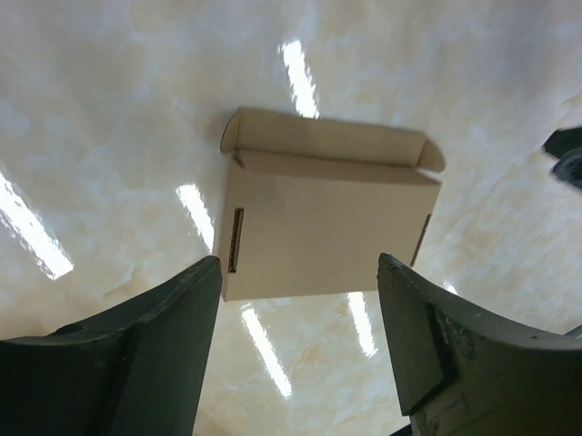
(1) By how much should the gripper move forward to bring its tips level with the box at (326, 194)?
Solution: 0.056 metres
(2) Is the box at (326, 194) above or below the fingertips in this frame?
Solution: Above
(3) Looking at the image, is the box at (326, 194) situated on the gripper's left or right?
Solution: Right
